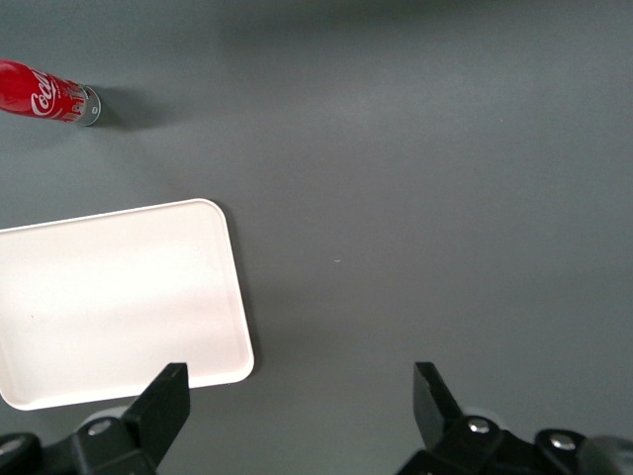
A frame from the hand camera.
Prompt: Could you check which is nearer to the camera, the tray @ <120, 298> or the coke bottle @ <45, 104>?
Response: the coke bottle

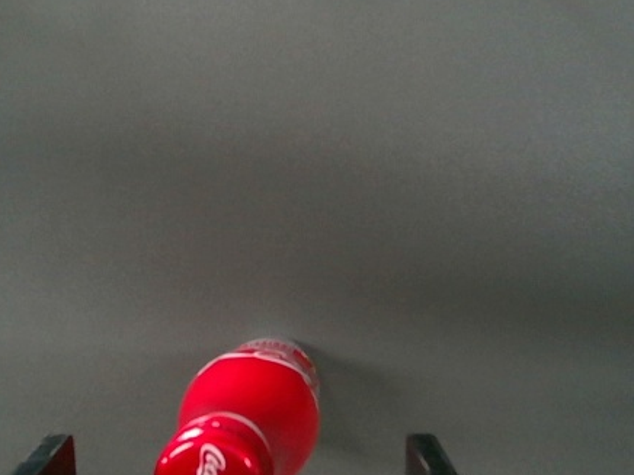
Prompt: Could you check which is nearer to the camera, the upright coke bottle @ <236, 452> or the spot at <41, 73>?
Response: the upright coke bottle @ <236, 452>

